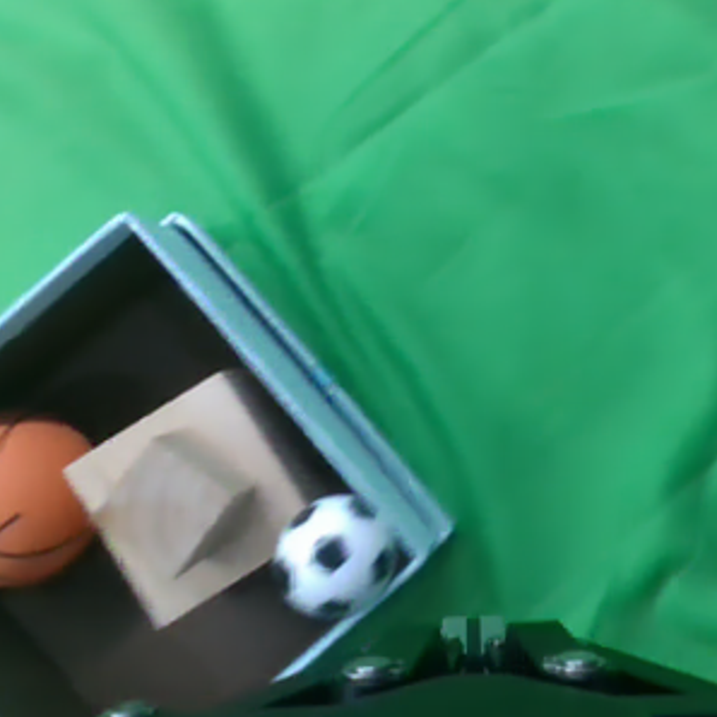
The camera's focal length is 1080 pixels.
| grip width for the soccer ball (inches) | 1.4 |
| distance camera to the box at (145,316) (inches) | 16.1 |
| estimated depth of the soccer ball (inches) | 12.5 |
